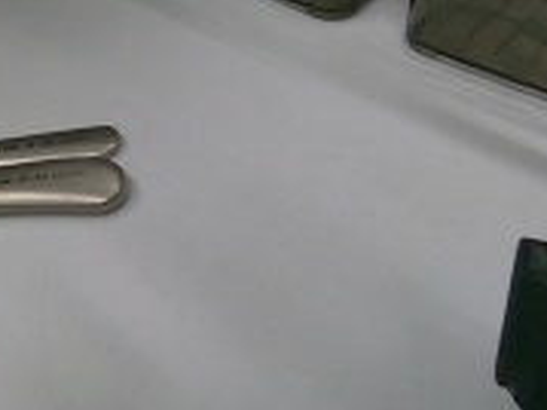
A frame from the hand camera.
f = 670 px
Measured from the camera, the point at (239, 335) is 15.2 cm away.
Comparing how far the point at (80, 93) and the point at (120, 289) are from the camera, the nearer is the point at (120, 289).
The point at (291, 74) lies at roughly 21.4 cm from the camera.
